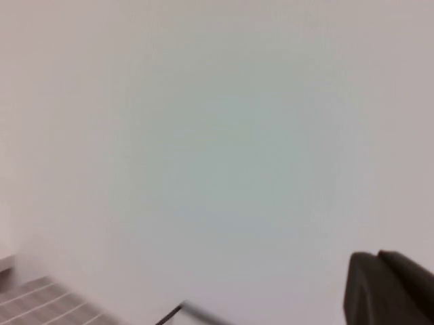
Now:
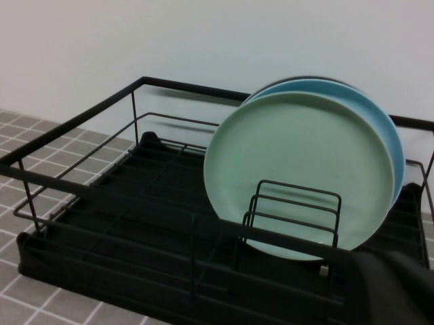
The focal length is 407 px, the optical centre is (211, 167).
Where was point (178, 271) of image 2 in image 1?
out of view
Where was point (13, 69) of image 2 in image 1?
[89, 272]
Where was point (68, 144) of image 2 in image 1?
out of view
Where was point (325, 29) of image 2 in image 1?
out of view
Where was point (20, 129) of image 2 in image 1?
out of view
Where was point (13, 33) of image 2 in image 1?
[99, 248]
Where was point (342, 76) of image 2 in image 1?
out of view
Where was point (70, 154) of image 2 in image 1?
out of view
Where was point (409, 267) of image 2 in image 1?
on the gripper
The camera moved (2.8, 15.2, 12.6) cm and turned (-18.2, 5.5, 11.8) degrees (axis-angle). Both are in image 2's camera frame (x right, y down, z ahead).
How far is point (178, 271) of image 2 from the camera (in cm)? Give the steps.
Same point in image 1: out of view, so can't triangulate
Estimated depth ≈ 37.5 cm
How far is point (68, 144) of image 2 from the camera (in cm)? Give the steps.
Same point in image 1: out of view, so can't triangulate
Estimated depth ≈ 59.9 cm
